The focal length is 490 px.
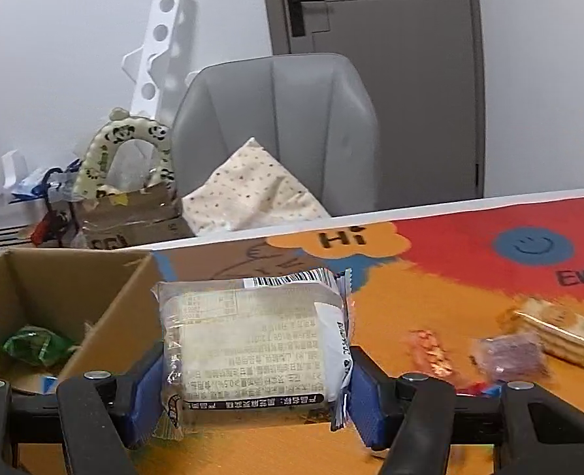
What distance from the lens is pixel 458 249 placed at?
19.95 inches

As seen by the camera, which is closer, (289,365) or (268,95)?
(289,365)

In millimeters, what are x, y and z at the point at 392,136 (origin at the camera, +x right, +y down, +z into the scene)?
(423, -420, 1995)

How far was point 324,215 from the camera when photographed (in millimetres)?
1068

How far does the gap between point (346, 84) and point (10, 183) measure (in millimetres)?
1592

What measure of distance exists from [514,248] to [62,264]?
1.461 ft

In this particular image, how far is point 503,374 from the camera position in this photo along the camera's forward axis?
30.5cm

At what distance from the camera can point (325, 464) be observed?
0.282m

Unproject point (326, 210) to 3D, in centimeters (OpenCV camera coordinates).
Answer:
(7.9, -6.1, 110.5)

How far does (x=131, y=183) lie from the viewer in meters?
1.756

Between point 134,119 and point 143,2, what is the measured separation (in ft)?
1.839

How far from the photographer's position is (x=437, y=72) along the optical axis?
73.91 inches

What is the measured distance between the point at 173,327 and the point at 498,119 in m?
1.955

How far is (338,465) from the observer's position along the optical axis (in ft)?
0.915

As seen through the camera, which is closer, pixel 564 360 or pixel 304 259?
pixel 564 360

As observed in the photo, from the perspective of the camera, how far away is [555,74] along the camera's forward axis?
1294 mm

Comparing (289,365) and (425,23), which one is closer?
(289,365)

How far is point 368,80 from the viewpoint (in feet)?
6.211

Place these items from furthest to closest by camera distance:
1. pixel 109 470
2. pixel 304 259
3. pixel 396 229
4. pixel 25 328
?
pixel 396 229
pixel 304 259
pixel 25 328
pixel 109 470

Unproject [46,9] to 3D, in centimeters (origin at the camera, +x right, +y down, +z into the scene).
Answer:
(-100.8, -95.6, 168.9)

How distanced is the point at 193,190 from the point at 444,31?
4.389 feet

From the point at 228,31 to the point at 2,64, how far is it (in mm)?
1010

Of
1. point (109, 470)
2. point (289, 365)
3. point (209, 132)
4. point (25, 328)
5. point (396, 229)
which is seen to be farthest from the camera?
point (209, 132)
